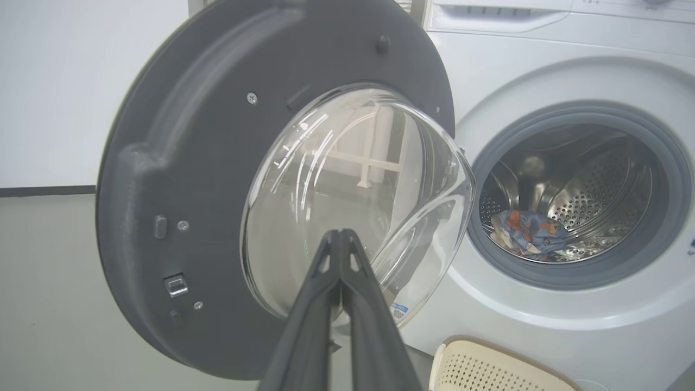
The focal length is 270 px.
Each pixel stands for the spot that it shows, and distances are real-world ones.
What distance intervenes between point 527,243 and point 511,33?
41.8cm

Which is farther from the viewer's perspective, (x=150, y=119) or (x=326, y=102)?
(x=326, y=102)

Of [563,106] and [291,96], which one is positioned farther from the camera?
[563,106]

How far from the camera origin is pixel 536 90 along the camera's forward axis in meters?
0.385

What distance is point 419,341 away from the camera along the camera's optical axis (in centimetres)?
61.9

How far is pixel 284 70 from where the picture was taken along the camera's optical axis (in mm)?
178

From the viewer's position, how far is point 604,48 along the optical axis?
330 mm

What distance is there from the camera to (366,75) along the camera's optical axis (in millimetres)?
226

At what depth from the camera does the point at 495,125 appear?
0.426m

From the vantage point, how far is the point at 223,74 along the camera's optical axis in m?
0.156

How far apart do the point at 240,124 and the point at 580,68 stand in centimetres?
45.5

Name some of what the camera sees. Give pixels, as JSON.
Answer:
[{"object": "white wall", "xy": [65, 92]}]

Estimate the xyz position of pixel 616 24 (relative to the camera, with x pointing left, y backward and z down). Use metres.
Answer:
(-0.355, -0.322, -0.218)

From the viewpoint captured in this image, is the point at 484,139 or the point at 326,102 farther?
the point at 484,139

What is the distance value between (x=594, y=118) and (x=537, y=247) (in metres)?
0.302

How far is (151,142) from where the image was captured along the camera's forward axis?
148 mm

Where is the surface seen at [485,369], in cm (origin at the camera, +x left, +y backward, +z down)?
(-28.9, -53.8, 37.4)

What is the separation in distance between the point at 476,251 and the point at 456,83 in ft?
1.029
